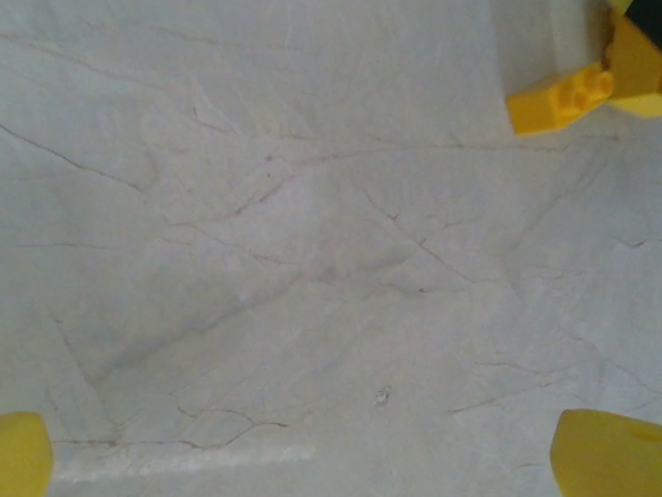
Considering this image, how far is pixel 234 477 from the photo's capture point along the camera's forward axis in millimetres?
148

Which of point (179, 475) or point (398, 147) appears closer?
point (179, 475)

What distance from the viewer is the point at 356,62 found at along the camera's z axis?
0.526 ft

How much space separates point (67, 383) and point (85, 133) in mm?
63

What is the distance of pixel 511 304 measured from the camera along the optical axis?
8.11 inches

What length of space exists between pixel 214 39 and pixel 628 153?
20.0 centimetres

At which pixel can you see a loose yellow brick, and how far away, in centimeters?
(557,99), 18.4 centimeters

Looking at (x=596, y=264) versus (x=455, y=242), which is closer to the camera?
(x=455, y=242)

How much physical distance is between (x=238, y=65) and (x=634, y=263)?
0.697ft

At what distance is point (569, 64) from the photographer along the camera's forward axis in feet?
0.706

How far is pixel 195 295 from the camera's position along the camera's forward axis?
0.452 ft

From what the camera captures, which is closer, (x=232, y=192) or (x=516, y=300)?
(x=232, y=192)

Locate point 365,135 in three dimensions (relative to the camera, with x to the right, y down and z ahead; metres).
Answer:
(0.011, -0.037, 0.164)

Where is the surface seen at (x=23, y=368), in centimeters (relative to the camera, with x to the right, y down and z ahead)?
(-7.5, 2.9, 11.6)

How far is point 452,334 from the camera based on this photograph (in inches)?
7.49

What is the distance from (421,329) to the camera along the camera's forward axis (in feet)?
0.597

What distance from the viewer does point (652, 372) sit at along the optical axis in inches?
10.45

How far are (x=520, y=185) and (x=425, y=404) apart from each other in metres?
0.093
